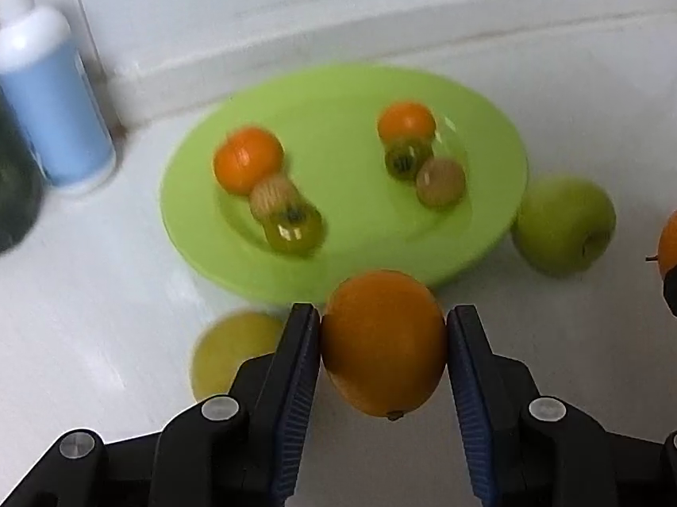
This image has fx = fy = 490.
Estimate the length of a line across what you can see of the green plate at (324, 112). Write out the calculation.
Actual span ≈ 21.6 cm
Edge pixels: (160, 210), (525, 153)
Apparent span = sqrt((525 - 160)^2 + (210 - 153)^2) = 369 px
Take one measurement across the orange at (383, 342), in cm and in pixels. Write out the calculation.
Actual span ≈ 3.6 cm
Edge pixels: (383, 270), (383, 416)
Apparent span = 416 - 270 = 146 px
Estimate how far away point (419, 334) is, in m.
0.109
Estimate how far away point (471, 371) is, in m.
0.090
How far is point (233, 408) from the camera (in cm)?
7.6
